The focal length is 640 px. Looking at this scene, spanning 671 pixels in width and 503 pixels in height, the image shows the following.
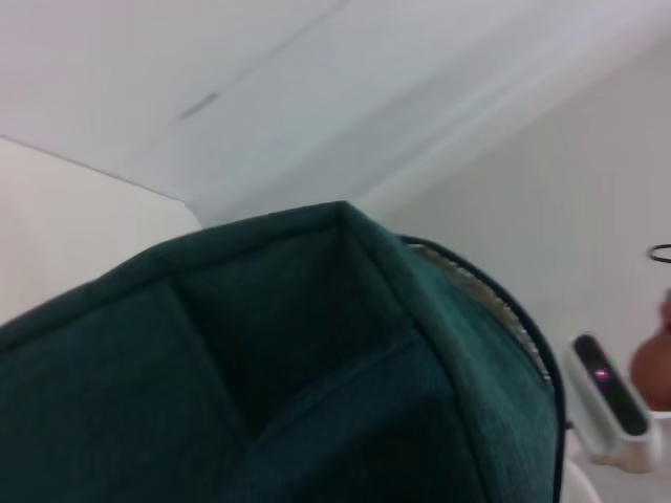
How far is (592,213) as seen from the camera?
1.68 metres

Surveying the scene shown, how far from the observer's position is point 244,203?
3.349 feet

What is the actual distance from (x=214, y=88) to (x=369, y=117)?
1.227 ft

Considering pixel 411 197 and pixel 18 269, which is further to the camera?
pixel 411 197

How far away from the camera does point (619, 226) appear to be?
1.67m

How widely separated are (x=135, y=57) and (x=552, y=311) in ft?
4.65

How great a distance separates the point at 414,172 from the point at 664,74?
721 mm

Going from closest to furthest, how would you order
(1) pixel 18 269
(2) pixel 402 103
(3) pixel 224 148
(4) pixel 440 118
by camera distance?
(1) pixel 18 269, (3) pixel 224 148, (2) pixel 402 103, (4) pixel 440 118

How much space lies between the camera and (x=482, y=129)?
58.57 inches

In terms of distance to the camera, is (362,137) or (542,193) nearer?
(362,137)

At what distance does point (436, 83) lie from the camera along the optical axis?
0.99m

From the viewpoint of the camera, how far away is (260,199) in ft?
3.43

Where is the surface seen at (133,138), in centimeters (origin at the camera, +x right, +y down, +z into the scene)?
(-19.7, -11.7, 64.9)

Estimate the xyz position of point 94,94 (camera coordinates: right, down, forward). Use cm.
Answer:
(-19.8, -13.6, 54.6)

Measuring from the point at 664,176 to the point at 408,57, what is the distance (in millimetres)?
1115

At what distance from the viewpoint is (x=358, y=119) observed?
0.95 metres

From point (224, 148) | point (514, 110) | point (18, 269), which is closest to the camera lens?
point (18, 269)

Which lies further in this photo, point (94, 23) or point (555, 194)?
point (555, 194)

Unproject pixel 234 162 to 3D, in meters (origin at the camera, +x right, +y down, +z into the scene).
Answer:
(-0.125, -0.121, 0.843)

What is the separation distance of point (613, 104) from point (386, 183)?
67.9 centimetres

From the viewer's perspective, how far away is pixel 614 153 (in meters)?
1.67

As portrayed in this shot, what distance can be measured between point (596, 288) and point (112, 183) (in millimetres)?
1359

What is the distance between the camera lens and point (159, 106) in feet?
2.02
